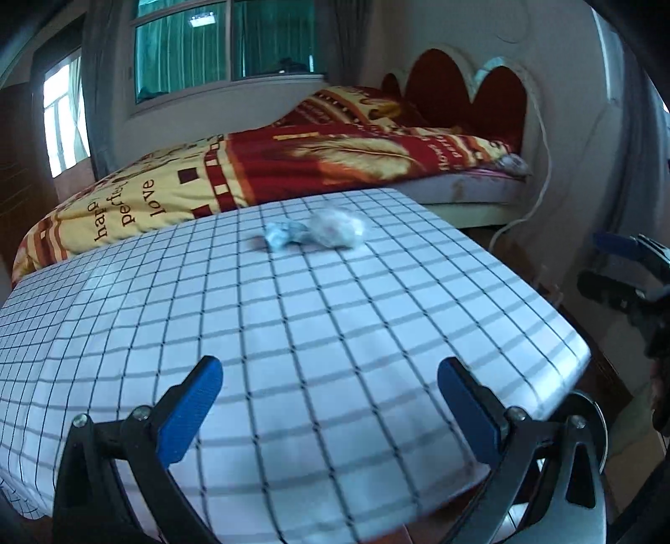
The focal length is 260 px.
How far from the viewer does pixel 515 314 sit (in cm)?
23.3

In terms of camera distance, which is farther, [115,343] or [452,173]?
[452,173]

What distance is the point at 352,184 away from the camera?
0.55 metres

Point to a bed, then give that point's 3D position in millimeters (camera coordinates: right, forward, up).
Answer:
(293, 163), at (-74, 517, 269)

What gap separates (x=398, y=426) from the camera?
16.0 centimetres

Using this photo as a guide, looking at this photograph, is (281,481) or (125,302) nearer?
(281,481)

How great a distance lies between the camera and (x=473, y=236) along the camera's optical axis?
91.7cm

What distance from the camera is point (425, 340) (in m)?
0.22

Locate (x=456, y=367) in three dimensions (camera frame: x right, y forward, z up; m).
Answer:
(0.054, 0.093, -0.034)

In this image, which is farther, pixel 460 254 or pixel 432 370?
pixel 460 254

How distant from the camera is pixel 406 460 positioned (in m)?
0.14

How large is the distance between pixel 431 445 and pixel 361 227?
0.27 metres

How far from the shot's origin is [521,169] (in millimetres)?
686

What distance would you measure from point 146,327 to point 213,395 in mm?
218

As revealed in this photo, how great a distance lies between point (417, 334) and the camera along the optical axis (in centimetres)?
22.8

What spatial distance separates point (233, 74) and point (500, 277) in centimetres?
208.6

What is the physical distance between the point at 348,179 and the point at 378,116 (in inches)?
36.06

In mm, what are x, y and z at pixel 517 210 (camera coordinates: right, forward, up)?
(805, 830, 317)
